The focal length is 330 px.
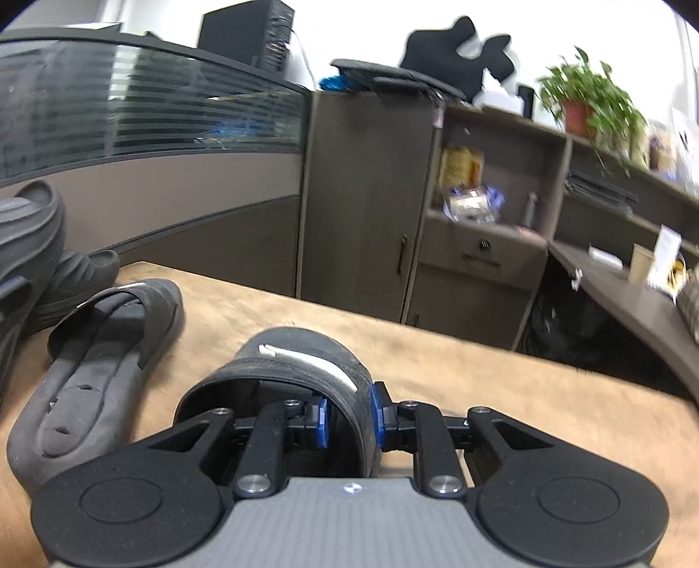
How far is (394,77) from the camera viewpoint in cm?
76.3

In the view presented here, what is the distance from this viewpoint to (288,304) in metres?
0.379

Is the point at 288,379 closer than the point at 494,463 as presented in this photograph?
No

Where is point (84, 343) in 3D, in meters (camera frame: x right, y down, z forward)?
(-0.243, 0.030, 0.223)

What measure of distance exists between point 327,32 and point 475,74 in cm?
70.0

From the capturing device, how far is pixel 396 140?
885 mm

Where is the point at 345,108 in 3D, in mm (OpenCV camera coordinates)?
(-18, -638, 892)

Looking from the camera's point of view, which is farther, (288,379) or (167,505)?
(288,379)

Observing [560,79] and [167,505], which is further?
[560,79]

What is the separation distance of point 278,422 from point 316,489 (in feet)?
0.106

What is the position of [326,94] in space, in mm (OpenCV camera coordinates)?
(-80, -701, 892)

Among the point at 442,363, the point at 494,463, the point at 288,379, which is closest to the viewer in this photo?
the point at 494,463

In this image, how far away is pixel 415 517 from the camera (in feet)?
0.154

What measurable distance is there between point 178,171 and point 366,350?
20.52 inches

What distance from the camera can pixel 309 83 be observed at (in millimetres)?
1104

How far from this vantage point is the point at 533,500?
1.81 inches

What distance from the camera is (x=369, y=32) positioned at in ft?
3.284

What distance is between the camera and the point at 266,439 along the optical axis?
0.245 feet

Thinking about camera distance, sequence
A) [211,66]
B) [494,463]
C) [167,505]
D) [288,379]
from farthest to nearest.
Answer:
[211,66]
[288,379]
[494,463]
[167,505]

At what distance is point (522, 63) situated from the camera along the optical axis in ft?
2.877

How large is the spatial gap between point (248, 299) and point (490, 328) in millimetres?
901

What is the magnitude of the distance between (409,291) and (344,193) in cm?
39.0

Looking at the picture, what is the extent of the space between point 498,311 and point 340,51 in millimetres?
1234
